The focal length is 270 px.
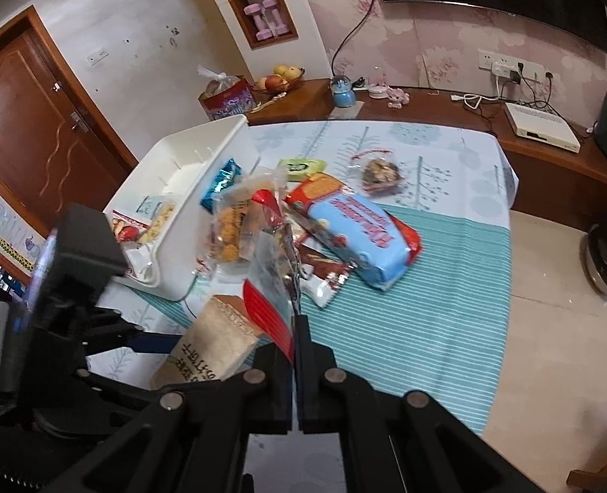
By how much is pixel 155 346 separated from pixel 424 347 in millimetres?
233

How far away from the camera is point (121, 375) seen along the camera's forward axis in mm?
271

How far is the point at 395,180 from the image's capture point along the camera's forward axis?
0.961 feet

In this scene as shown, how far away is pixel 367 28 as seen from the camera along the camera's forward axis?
887mm

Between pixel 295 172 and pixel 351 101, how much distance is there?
903 mm

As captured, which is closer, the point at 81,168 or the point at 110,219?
the point at 110,219

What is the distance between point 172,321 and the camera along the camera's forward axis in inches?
11.88

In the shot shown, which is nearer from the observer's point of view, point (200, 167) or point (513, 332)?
point (200, 167)

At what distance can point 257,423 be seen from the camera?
6.5 cm

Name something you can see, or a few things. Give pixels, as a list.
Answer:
- red-edged clear bag (273, 284)

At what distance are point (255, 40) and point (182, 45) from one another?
1231 mm

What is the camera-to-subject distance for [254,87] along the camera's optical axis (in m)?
1.081

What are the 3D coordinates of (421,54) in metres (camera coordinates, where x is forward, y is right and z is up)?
(0.887, 0.542, 0.868)

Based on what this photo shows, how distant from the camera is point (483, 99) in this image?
865mm

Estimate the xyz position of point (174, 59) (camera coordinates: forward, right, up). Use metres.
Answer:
(1.654, -1.071, 1.603)

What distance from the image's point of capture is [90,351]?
143 mm

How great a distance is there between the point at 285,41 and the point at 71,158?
5.404 ft

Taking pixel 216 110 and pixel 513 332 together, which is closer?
pixel 513 332
